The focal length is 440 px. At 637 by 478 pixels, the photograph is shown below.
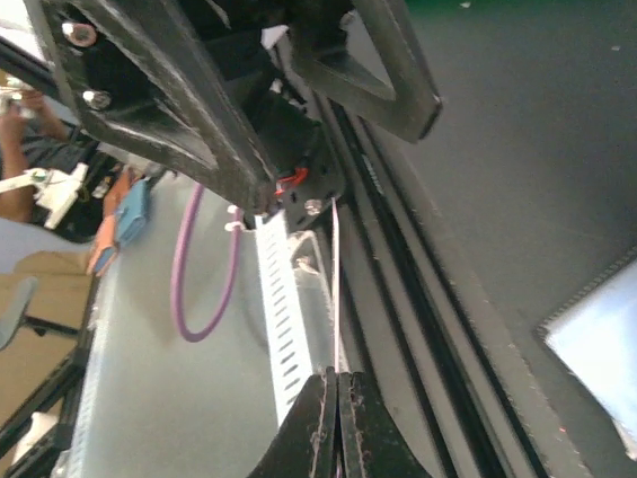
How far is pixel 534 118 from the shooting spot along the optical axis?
0.269 metres

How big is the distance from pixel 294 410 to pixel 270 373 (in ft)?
0.923

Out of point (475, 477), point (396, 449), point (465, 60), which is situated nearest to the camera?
point (396, 449)

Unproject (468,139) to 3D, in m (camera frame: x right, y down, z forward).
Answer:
(0.103, -0.069, 0.302)

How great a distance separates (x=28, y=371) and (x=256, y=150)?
3.001 meters

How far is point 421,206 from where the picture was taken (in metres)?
0.307

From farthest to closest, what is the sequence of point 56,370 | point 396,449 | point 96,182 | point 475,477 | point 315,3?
point 96,182, point 56,370, point 475,477, point 315,3, point 396,449

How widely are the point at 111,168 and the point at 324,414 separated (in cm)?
126.3

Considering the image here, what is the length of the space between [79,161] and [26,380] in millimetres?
1821

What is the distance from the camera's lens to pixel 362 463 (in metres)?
0.061

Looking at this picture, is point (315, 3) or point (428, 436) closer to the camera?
point (315, 3)

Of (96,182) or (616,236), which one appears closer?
(616,236)

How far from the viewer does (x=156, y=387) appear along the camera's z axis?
1.531ft

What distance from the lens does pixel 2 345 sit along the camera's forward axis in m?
1.848

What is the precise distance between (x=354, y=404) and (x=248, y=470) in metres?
0.279

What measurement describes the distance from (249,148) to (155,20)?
3.4 cm

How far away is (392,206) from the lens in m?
0.330

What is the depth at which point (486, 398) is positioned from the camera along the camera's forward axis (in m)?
0.219

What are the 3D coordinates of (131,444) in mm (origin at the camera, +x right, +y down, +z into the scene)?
(-192, 212, 452)

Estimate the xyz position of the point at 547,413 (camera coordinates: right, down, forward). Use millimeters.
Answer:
(103, 79, 195)

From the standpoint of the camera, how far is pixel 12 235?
3.088m

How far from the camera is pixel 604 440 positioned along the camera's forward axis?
175 millimetres

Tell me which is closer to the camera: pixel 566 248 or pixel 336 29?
pixel 336 29
